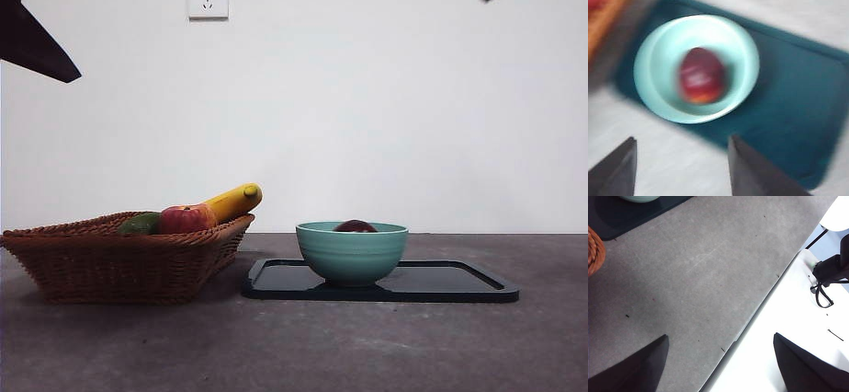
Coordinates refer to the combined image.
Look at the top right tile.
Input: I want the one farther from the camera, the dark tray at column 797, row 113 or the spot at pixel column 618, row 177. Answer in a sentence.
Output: Seen from the camera, of the dark tray at column 797, row 113 and the spot at pixel column 618, row 177 the further one is the dark tray at column 797, row 113.
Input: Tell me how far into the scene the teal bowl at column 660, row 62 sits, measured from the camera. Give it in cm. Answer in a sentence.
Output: From the viewpoint of this photo, the teal bowl at column 660, row 62 is 38.3 centimeters away.
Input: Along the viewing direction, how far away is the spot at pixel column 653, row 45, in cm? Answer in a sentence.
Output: From where the picture was taken, the spot at pixel column 653, row 45 is about 36.8 centimeters away.
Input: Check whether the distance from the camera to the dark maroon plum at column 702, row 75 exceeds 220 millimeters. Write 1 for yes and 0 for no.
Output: 1
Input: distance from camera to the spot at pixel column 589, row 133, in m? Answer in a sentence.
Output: Seen from the camera, the spot at pixel column 589, row 133 lies at a depth of 0.410 meters.
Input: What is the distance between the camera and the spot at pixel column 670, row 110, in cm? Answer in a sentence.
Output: Relative to the camera, the spot at pixel column 670, row 110 sits at a depth of 35.6 centimeters.
